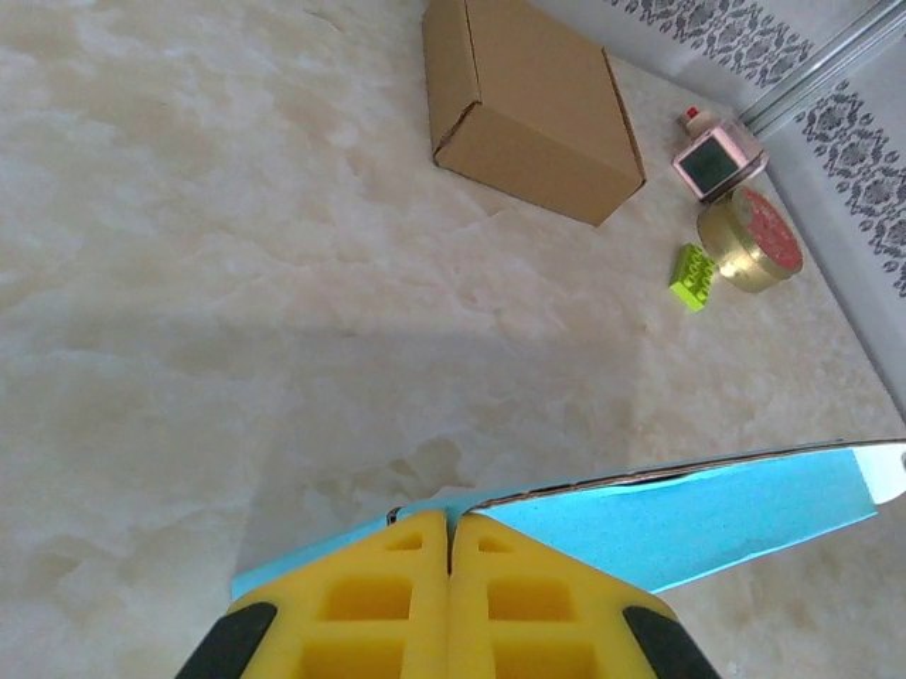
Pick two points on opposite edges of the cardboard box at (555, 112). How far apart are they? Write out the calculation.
Physical size: about 16.7 cm
Edges: (425, 60), (635, 145)
Size in pixels = sqrt((635 - 425)^2 + (145 - 60)^2) = 227 px
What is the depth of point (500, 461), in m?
0.29
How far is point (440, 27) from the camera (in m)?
0.40
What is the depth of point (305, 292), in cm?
27.2
